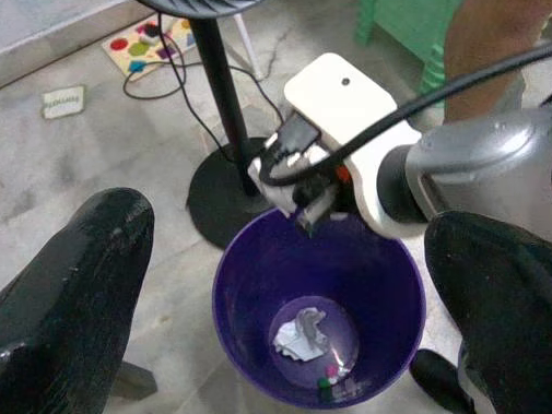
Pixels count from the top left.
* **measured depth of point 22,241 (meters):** 0.955
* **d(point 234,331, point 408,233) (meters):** 0.415
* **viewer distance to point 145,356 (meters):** 0.833
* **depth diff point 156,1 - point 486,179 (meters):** 0.215
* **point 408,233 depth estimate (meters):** 0.258
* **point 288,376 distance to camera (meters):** 0.777
